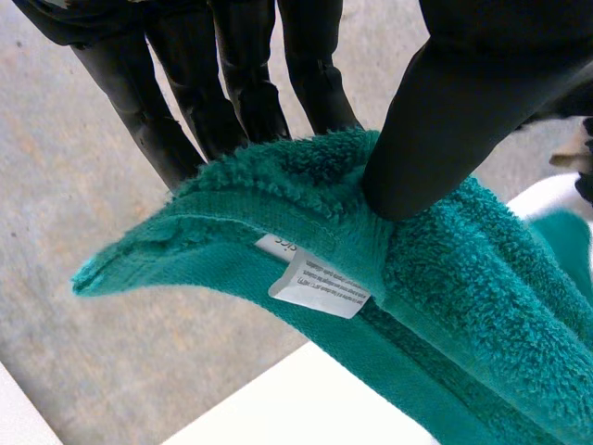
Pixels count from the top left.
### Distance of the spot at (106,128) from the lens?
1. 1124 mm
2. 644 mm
2

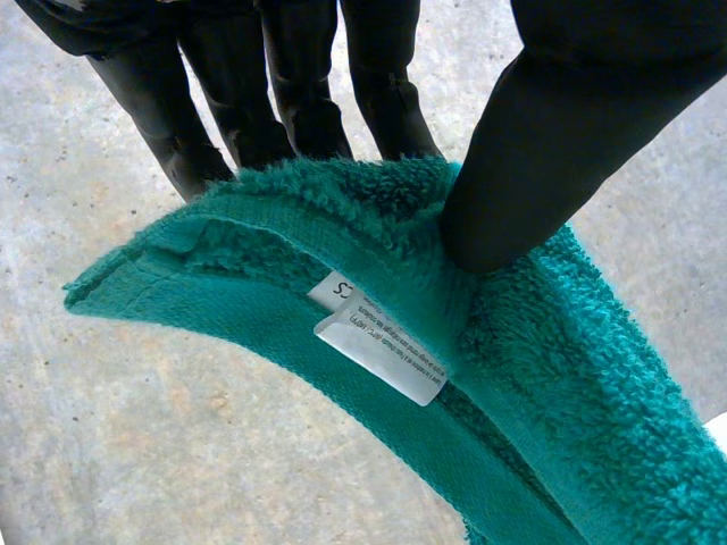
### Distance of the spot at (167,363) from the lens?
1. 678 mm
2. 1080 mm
1

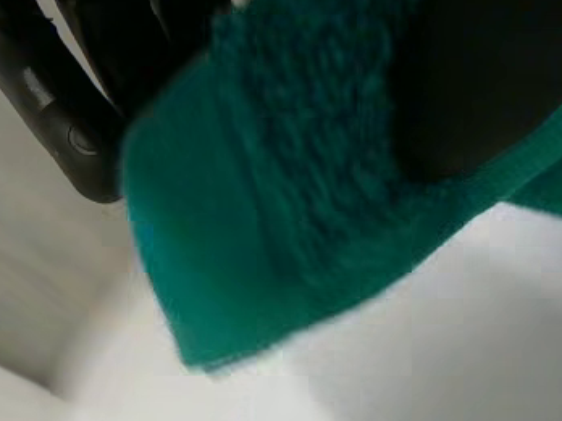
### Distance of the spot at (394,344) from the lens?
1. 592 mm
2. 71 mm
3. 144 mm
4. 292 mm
4

